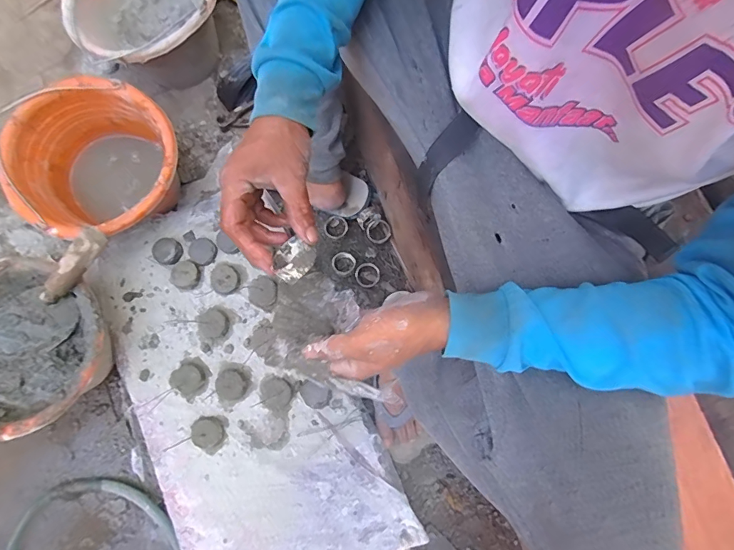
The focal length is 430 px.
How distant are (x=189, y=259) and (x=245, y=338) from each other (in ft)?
0.523

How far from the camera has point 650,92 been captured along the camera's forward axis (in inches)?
10.80

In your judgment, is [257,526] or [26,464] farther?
[26,464]

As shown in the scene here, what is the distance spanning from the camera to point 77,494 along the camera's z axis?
2.283 ft

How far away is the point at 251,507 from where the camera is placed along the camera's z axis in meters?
0.634

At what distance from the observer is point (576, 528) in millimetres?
311

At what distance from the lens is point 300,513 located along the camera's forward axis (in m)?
0.630

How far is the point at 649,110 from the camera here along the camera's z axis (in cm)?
28.9

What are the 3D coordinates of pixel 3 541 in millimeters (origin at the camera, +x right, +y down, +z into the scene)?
(-583, 428, 682)

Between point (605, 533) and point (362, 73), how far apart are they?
0.496 m

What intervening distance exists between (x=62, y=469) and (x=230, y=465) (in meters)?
0.305

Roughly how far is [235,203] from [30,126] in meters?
0.547

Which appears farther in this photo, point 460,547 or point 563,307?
point 460,547

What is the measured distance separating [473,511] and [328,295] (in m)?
0.502

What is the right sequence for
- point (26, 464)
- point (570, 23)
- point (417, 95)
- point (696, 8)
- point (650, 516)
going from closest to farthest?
point (696, 8) < point (570, 23) < point (650, 516) < point (417, 95) < point (26, 464)

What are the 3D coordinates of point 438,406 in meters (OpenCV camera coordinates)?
(0.088, 0.162, 0.523)

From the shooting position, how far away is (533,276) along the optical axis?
401 millimetres

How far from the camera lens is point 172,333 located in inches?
26.88

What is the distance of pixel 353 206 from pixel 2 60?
77.0cm

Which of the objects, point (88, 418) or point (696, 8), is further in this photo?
point (88, 418)

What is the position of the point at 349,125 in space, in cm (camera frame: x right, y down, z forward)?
(-3.3, -28.1, 80.0)

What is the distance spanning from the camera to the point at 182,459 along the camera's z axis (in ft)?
2.126

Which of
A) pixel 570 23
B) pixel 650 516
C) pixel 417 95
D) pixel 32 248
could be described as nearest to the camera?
pixel 570 23
